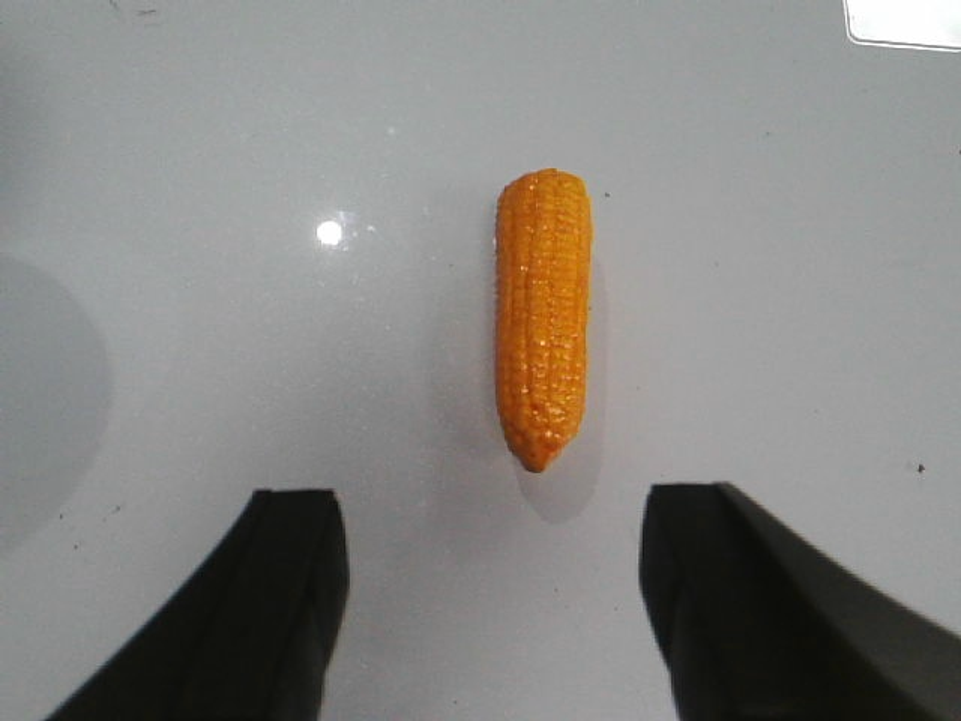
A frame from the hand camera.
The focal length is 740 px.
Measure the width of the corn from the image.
Something like 3.9 cm.
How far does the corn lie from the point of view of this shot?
Maybe 30.1 cm.
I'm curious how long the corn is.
That's around 13.2 cm.
